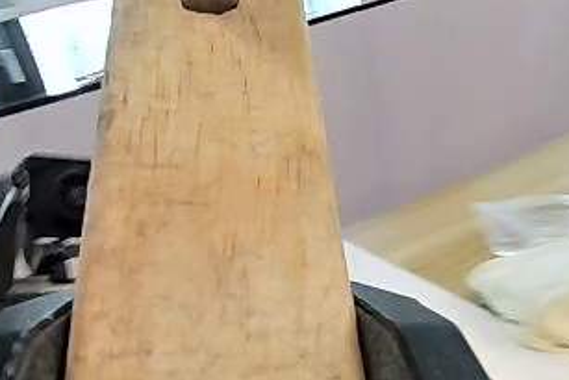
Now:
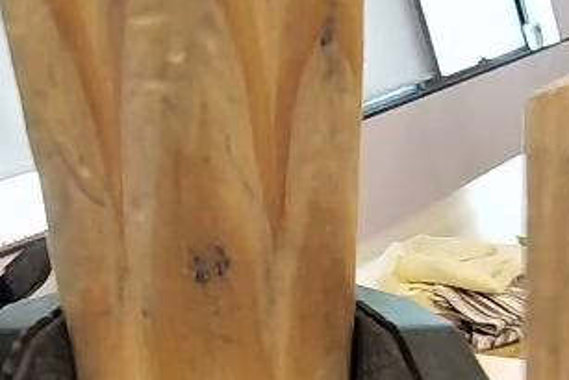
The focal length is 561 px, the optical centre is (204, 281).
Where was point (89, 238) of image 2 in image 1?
moved
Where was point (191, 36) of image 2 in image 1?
out of view
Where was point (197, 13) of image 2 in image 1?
out of view
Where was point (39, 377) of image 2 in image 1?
on the gripper
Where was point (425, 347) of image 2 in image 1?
on the gripper
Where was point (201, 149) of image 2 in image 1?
out of view
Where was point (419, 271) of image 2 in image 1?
out of view
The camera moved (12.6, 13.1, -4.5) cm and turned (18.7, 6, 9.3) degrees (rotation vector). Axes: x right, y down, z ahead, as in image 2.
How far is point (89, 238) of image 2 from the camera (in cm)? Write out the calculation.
Match in image 1: it moved, so can't triangulate
Estimated depth ≈ 7.5 cm
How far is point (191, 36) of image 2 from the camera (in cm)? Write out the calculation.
Match in image 1: out of view, so can't triangulate
Estimated depth ≈ 6.9 cm
